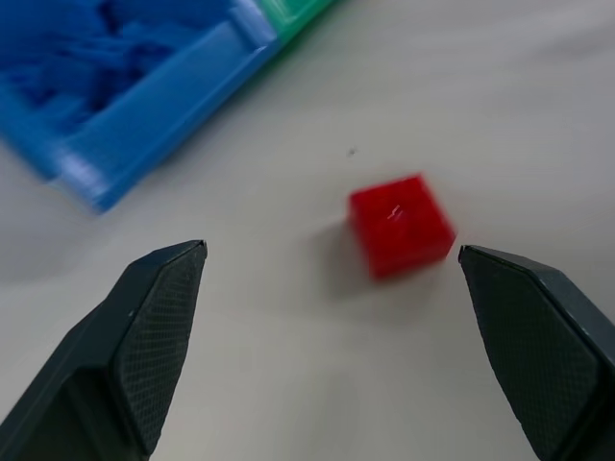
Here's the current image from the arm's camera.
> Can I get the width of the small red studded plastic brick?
33 mm
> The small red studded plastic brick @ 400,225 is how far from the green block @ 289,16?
132 mm
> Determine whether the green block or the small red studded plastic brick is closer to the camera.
the small red studded plastic brick
